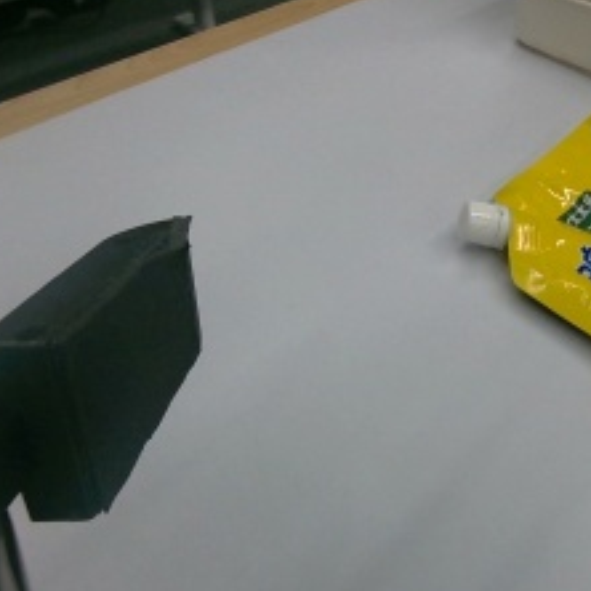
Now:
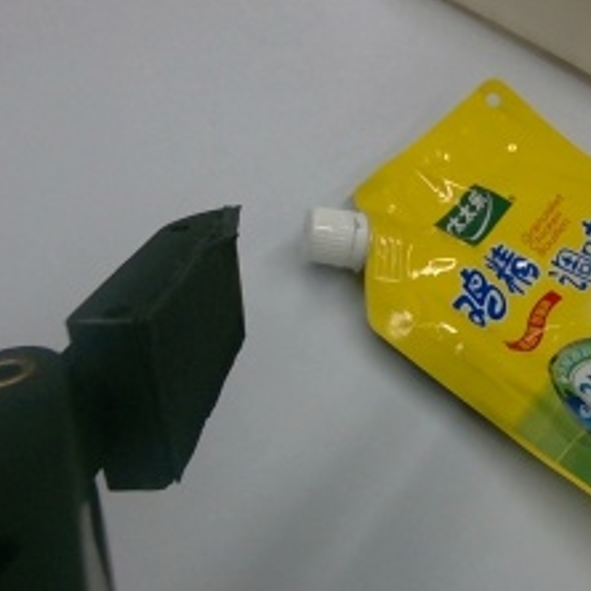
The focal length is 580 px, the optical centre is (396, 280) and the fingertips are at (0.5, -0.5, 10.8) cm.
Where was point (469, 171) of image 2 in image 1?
[582, 181]
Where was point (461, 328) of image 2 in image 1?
[584, 286]
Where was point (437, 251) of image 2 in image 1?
[561, 236]
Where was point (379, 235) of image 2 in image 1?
[516, 224]
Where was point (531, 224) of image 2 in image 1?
out of view
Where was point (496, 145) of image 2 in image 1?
out of view
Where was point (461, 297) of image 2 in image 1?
[582, 266]
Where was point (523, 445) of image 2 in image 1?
out of view
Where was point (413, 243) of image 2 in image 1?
[542, 231]
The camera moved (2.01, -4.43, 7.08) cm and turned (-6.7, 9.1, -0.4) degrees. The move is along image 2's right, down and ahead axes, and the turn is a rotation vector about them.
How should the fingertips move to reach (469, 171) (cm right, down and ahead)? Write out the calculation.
In image 1: (582, 181)
Lens distortion: small
Corrected for the turn = (582, 181) rotated by (6.7, -9.1, 0.4) degrees = (489, 115)
Shift in y = 115 − 171 = -56 px
Pixels from centre = 115 − 280 = -165 px
Depth = (focal length × move down − pixels from centre × move ahead) / shift = (580 × (-4.43) − (-165) × 7.08) / (-56) = (-2569.4 − (-1168.2)) / (-56) = -1401.2 / (-56) = 25.0 cm
Right of the camera = (x − centre x) × depth / focal length = (469 − 396) × 25.0 / 580 = 3.1 cm
Down from the camera = (y − centre y) × depth / focal length = (171 − 280) × 25.0 / 580 = -4.7 cm
Offset = (right, down, depth) − fingertips = (3.1, -4.7, 25.0) − (0.5, -0.5, 10.8) = (2.6, -4.2, 14.2) cm
Between the fingers? no
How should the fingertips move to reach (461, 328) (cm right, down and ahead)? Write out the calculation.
In image 1: (584, 286)
Lens distortion: small
Corrected for the turn = (584, 286) rotated by (6.7, -9.1, 0.4) degrees = (487, 220)
Shift in y = 220 − 328 = -108 px
Pixels from centre = 220 − 280 = -60 px
Depth = (focal length × move down − pixels from centre × move ahead) / shift = (580 × (-4.43) − (-60) × 7.08) / (-108) = (-2569.4 − (-424.8)) / (-108) = -2144.6 / (-108) = 19.9 cm
Right of the camera = (x − centre x) × depth / focal length = (461 − 396) × 19.9 / 580 = 2.2 cm
Down from the camera = (y − centre y) × depth / focal length = (328 − 280) × 19.9 / 580 = 1.6 cm
Offset = (right, down, depth) − fingertips = (2.2, 1.6, 19.9) − (0.5, -0.5, 10.8) = (1.7, 2.1, 9.1) cm
Between the fingers? no
